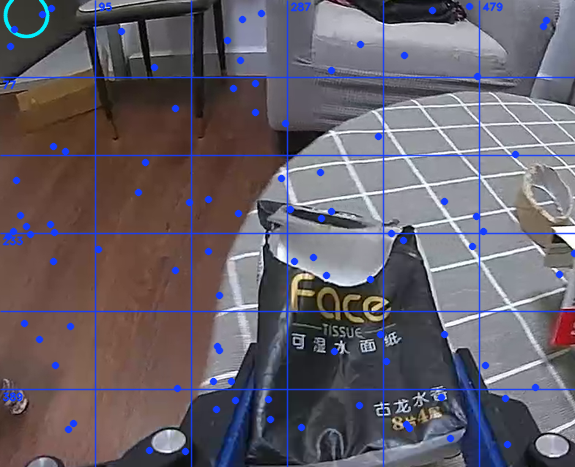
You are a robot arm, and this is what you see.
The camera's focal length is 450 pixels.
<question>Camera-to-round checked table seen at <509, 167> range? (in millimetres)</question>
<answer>280 mm</answer>
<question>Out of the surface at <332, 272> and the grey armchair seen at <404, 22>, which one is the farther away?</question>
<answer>the grey armchair seen at <404, 22></answer>
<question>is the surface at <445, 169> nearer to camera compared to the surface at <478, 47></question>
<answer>yes</answer>
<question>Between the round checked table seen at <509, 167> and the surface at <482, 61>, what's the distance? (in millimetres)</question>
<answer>833 mm</answer>
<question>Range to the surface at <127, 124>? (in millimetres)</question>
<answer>1437 mm</answer>
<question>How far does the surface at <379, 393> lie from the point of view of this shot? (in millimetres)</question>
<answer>100 mm</answer>
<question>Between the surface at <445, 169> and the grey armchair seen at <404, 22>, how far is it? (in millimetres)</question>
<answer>962 mm</answer>
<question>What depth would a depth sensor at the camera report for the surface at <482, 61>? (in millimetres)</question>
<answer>957 mm</answer>
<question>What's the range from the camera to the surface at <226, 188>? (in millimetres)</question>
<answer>1143 mm</answer>
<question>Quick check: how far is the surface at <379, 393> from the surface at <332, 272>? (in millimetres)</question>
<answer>36 mm</answer>
